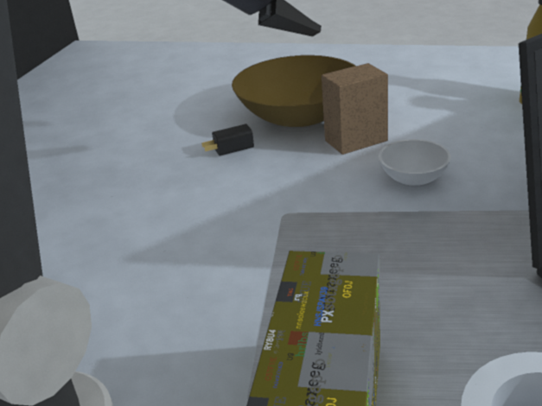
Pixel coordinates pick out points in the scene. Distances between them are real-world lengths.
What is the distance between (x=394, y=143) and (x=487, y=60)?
0.37m

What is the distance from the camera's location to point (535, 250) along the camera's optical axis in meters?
0.59

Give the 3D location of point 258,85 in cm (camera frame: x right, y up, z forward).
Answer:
(-1.9, 17.1, 96.8)

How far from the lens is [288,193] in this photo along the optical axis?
764 millimetres

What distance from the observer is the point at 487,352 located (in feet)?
1.74

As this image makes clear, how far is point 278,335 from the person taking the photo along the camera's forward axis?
43.4 centimetres

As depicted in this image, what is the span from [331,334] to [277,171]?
1.316ft

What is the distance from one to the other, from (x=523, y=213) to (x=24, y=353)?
19.97 inches

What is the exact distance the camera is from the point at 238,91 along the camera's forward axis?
36.17 inches

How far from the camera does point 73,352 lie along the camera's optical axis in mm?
432

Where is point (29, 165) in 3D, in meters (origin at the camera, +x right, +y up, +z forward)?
(-0.313, 0.049, 0.882)

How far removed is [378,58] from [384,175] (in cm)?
38.2

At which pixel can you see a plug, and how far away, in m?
[230,140], 0.845 m

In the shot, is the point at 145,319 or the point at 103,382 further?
the point at 145,319

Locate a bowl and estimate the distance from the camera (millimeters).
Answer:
(287, 88), 984 millimeters

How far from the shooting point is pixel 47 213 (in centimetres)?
77.6

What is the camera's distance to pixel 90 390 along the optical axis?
0.49 meters

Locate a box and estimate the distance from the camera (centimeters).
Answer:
(355, 107), 80.3 centimeters
